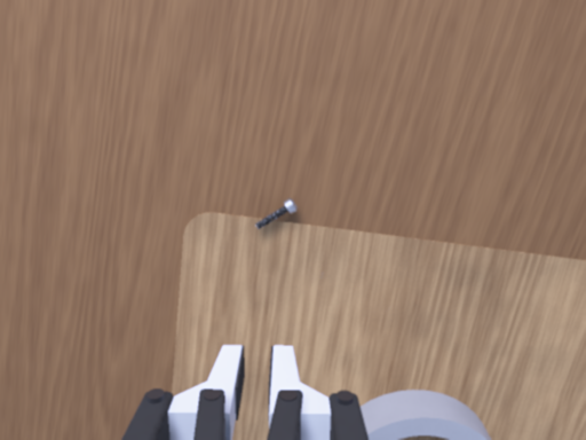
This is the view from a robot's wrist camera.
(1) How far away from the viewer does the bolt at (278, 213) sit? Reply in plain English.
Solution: Looking through the camera, the bolt at (278, 213) is about 25.1 cm away.
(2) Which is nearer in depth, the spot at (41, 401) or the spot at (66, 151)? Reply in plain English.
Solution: Between the spot at (41, 401) and the spot at (66, 151), the one more in the foreground is the spot at (66, 151).
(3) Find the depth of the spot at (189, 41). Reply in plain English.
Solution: The image puts the spot at (189, 41) at a depth of 23.3 cm.
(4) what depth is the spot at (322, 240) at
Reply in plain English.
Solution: From the lens, the spot at (322, 240) is about 26.2 cm away.
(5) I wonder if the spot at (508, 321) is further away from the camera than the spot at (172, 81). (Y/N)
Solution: Y
